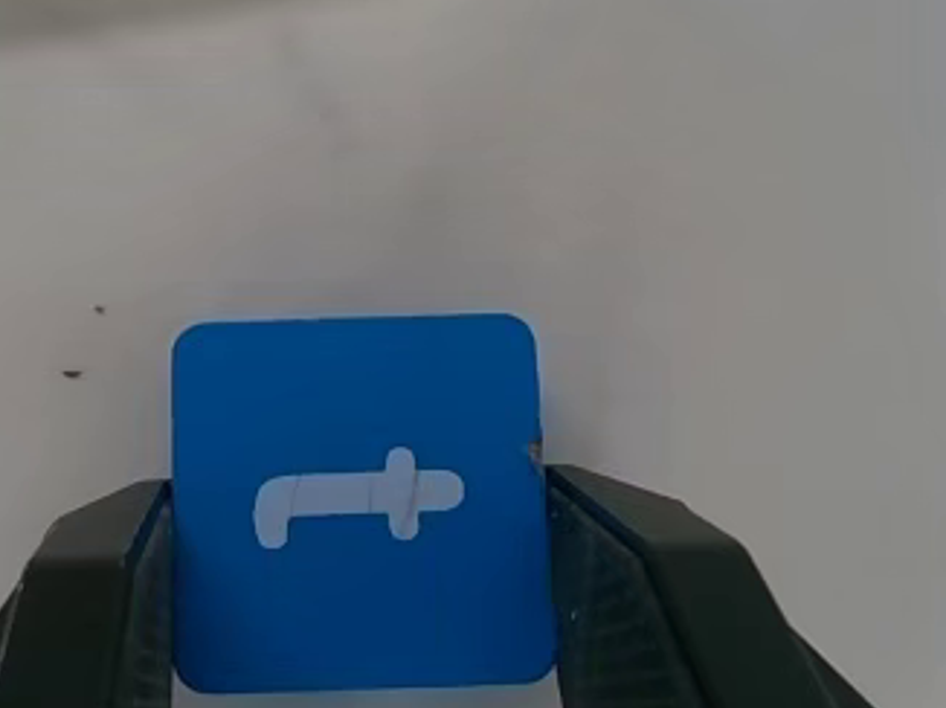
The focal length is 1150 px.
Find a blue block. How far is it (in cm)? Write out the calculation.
Pixel: (355, 459)
Endpoints: (174, 509), (542, 499)
Size in pixels = √((542 - 174)² + (509 - 499)²) = 368 px
Actual size ≈ 3.0 cm
Depth = focal length · actual size / size in pixels = 1150 · 3.0 / 368 = 9.4 cm
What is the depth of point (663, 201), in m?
0.112
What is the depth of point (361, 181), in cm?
11.2
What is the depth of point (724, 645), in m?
0.067
